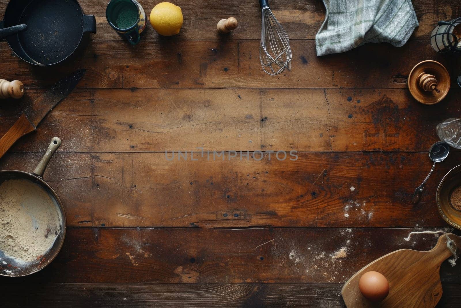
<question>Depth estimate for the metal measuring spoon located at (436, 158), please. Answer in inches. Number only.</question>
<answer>24.7</answer>
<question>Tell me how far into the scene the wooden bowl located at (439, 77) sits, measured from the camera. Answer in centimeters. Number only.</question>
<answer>62.3</answer>
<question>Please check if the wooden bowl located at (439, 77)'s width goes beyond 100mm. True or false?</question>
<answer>False.</answer>
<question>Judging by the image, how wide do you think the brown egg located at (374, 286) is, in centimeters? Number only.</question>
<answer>4.9</answer>
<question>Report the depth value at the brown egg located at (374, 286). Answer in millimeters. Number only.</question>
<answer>568</answer>
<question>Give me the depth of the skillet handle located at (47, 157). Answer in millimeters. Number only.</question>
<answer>558</answer>
